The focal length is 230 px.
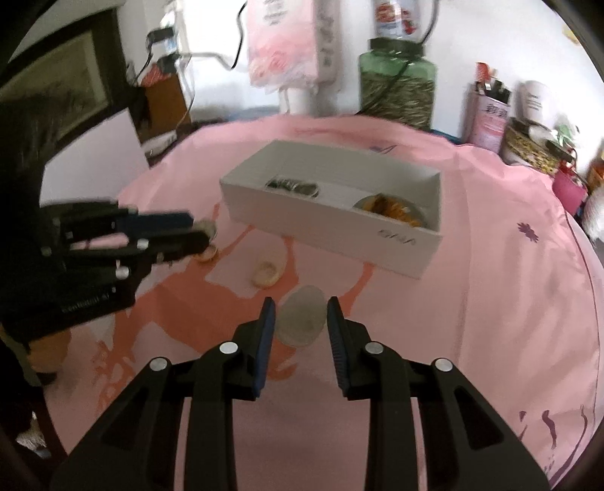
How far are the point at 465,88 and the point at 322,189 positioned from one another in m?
0.32

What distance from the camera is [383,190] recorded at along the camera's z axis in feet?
0.72

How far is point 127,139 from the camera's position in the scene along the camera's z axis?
27.8 cm

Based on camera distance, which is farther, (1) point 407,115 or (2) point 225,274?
(1) point 407,115

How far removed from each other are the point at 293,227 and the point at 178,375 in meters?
0.14

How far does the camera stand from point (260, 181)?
244 millimetres

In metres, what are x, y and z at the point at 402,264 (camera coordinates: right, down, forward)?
(0.074, 0.013, 0.156)

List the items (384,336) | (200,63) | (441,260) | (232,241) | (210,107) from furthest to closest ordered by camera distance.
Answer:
(210,107)
(200,63)
(232,241)
(441,260)
(384,336)

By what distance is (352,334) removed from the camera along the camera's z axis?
0.297 feet

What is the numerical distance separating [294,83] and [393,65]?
15.4 centimetres

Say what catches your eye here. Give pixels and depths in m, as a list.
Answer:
- pale translucent oval disc [302, 320]: 0.134 m

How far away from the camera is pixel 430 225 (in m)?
0.16

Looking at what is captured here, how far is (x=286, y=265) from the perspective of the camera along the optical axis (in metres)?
0.18

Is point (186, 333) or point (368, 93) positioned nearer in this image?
point (186, 333)

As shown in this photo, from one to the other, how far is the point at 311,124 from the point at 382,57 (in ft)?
0.50

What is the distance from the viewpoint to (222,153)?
1.120ft

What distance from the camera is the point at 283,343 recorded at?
0.440 ft

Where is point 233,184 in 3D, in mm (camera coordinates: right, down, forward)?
(-57, -54, 187)
